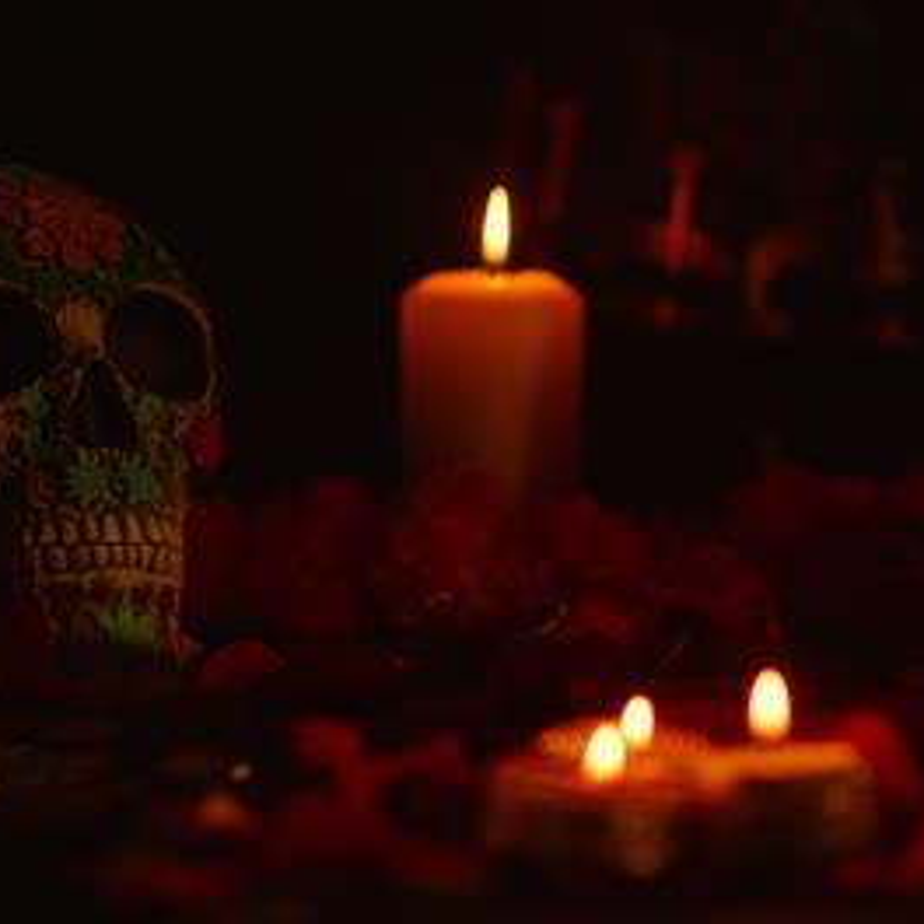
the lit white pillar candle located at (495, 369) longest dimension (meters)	0.081
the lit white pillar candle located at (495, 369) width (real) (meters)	0.049
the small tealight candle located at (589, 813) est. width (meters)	0.041
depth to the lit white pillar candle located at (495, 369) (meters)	0.979
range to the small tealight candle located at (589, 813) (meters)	0.718
